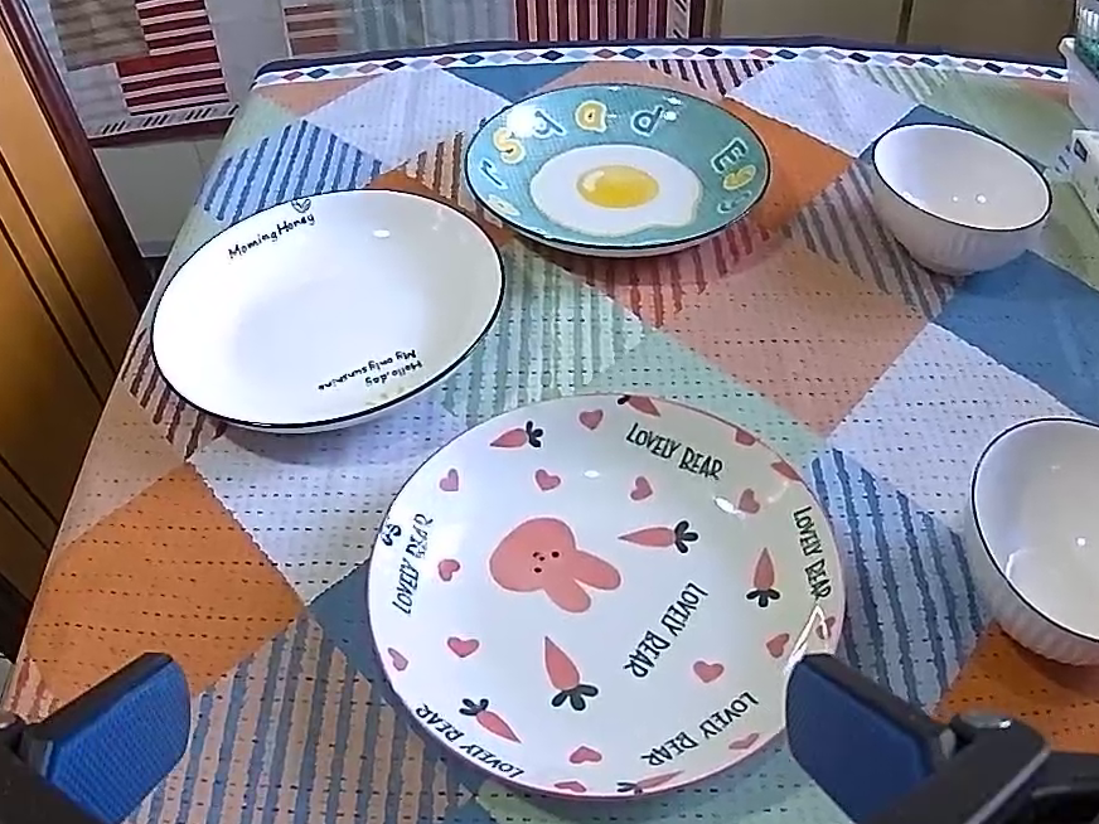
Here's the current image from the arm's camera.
Does the bunny plate @ <606, 592> fit in 33 centimeters of space side to side? (yes/no) -> Yes.
Before the grasp: does the white plate @ <329, 309> fit within a 30 centimeters grip aperture? (yes/no) -> Yes.
Is the egg plate @ <619, 170> nearer the camera than the table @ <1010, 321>, or is it the reverse? Reply in plain English. -> Should be the table.
I'd like the distance from the camera to the bunny plate @ <606, 592>. Reply in plain English. -> Roughly 40.8 centimeters from the viewpoint.
